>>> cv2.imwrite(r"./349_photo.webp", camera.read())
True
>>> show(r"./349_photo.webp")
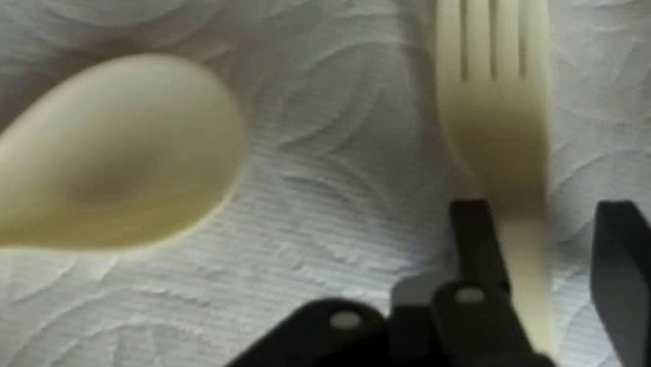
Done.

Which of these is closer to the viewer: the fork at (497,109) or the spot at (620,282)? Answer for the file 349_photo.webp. That would be the spot at (620,282).
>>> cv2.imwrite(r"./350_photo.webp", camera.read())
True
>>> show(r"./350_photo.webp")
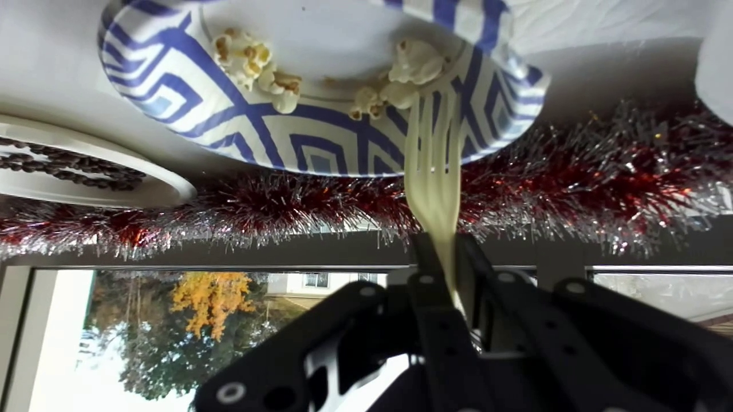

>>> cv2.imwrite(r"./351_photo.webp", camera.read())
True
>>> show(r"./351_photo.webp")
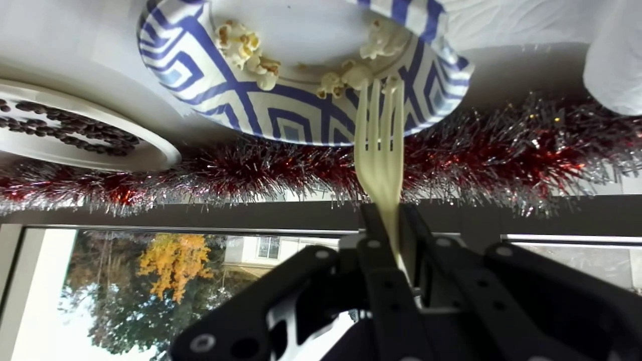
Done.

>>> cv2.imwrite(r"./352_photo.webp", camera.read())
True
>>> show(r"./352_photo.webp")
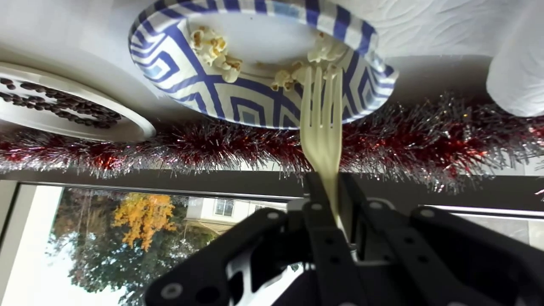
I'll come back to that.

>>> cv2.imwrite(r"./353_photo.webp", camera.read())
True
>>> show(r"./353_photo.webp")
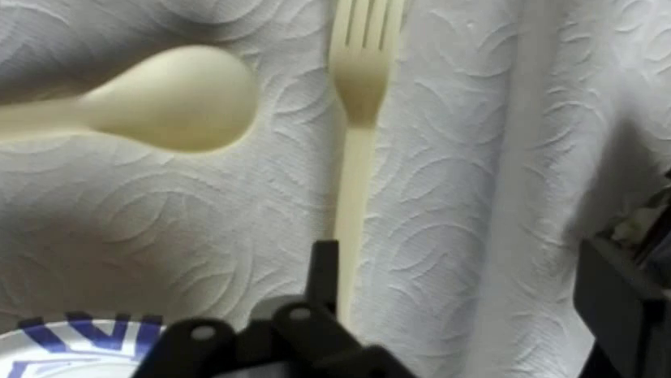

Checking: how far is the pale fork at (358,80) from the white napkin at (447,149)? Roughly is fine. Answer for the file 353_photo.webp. They're about 0.04 m apart.
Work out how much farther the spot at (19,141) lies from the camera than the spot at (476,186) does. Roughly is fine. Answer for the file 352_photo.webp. It's 0.12 m deeper.
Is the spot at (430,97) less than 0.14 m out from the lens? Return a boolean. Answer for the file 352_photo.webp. false
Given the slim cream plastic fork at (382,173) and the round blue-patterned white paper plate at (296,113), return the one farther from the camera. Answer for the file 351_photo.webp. The round blue-patterned white paper plate, by depth.
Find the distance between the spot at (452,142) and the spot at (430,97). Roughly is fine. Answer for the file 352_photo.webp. It comes to 0.04 m.
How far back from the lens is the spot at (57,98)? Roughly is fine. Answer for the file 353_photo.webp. Depth: 0.20 m.
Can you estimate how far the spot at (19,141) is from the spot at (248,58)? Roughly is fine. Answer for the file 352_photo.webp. About 0.52 m, straight-line.
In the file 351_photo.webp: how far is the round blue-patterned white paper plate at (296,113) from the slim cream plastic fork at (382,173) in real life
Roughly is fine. About 0.09 m.
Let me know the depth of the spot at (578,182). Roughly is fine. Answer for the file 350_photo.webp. Its depth is about 0.23 m.
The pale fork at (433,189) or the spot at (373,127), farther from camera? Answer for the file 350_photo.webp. The spot at (373,127), by depth.
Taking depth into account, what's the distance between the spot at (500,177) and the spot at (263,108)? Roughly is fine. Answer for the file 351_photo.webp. Somewhere around 0.17 m.
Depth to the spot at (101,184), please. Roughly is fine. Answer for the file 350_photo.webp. It's about 0.40 m away.
